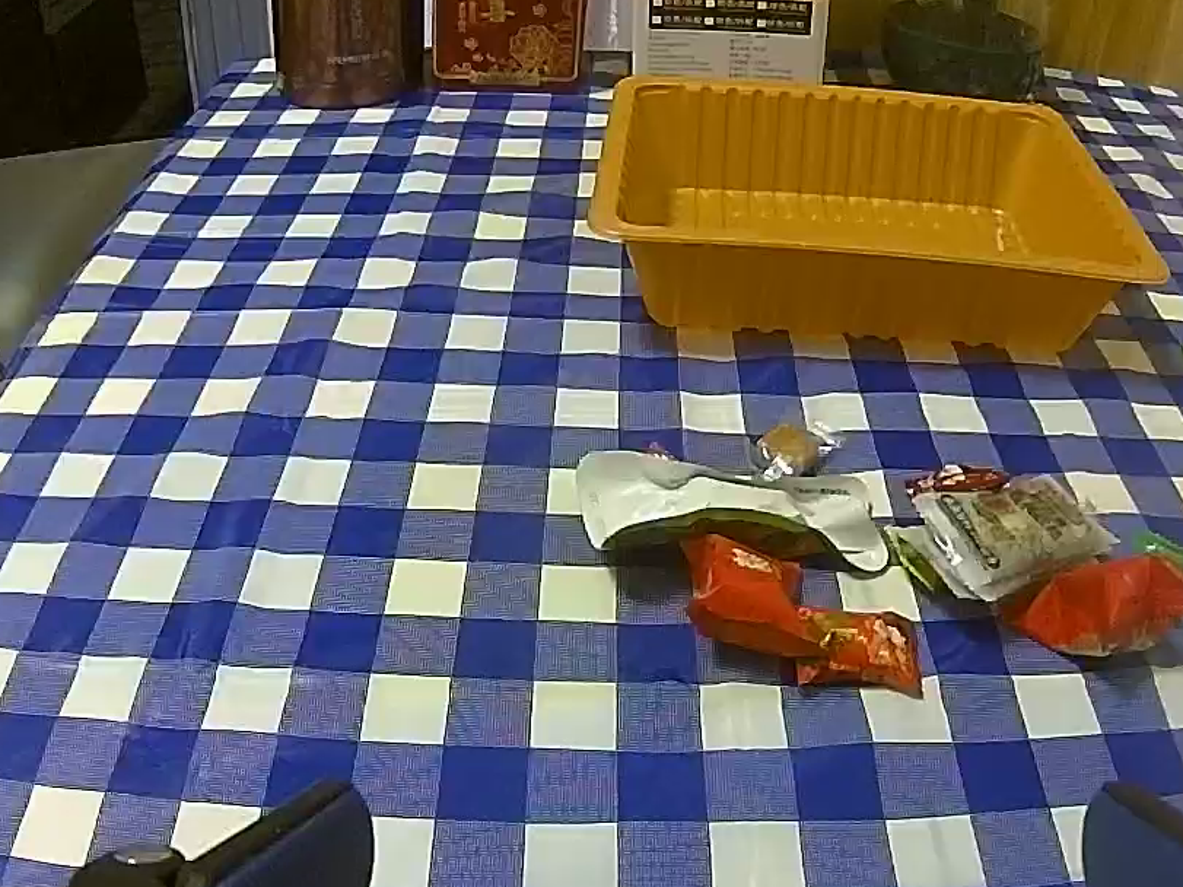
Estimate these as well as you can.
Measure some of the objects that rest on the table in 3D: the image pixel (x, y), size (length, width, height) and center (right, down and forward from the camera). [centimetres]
1. red snack packet: [744, 595], [4.7, 4.2, 2.9], [5.3, 5.3, 36.7] cm
2. white snack wrapper: [622, 495], [11.3, 3.9, 2.7], [5.3, 2.5, 40.3] cm

